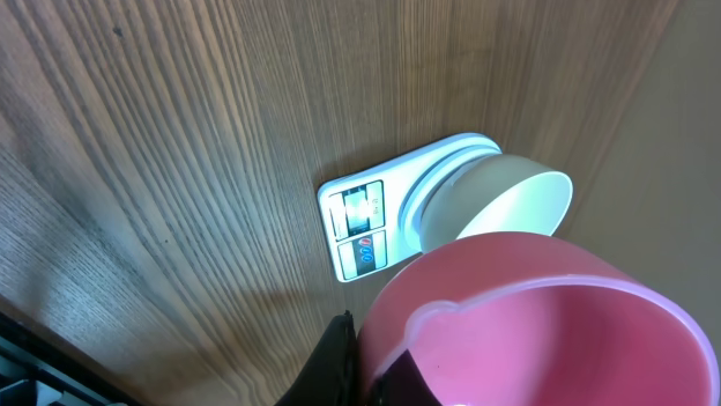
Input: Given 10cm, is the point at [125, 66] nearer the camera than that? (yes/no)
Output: No
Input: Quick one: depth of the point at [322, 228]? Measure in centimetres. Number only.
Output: 39.2
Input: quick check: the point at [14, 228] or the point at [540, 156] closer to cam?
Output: point at [14, 228]
